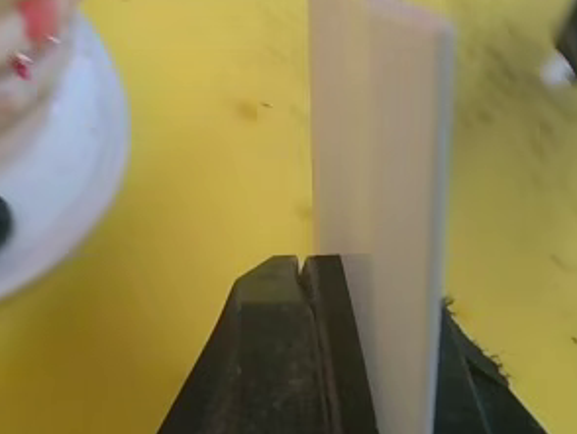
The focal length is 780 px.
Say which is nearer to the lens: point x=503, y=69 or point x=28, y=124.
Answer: point x=28, y=124
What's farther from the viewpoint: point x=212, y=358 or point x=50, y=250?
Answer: point x=50, y=250
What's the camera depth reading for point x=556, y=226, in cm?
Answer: 24.9 cm
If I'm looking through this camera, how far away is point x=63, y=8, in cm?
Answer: 13.9 cm
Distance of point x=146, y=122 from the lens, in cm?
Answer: 19.6 cm
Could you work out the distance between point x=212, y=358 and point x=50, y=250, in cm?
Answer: 8.4 cm
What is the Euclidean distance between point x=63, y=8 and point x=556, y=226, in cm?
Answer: 17.2 cm
